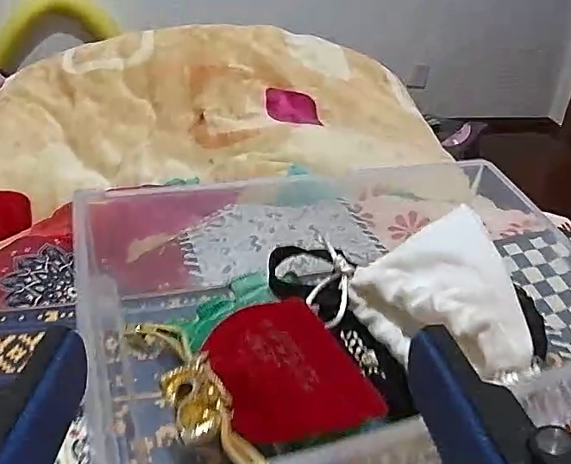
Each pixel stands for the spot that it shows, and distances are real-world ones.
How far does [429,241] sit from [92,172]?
0.508m

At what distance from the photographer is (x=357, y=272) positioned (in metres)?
0.259

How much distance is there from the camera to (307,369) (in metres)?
0.219

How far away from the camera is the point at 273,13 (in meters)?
1.575

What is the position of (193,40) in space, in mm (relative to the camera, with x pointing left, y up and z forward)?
(143, 301, 792)

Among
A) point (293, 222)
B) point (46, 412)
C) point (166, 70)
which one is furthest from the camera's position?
point (166, 70)

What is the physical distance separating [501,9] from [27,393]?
2202 mm

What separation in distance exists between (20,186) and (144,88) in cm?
25.3

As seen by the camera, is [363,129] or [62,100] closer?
[62,100]

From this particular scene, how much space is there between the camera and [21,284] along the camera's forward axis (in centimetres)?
36.6

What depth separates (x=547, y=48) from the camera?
2.080 meters

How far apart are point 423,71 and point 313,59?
47.57 inches

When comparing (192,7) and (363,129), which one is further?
(192,7)

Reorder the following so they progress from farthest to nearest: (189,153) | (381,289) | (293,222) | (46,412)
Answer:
(189,153)
(293,222)
(381,289)
(46,412)

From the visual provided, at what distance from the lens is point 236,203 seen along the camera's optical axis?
283 mm

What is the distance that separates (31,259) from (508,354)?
35.6 centimetres

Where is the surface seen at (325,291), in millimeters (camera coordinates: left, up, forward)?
(-20, -30, 265)

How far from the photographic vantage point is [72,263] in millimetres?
410

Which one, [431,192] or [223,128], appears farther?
[223,128]

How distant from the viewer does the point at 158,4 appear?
1.430 metres

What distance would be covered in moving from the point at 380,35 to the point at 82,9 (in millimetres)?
1013

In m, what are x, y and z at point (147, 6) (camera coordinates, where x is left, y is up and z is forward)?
(0.400, 0.662, 1.424)

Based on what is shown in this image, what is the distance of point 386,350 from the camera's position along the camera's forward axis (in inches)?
9.75
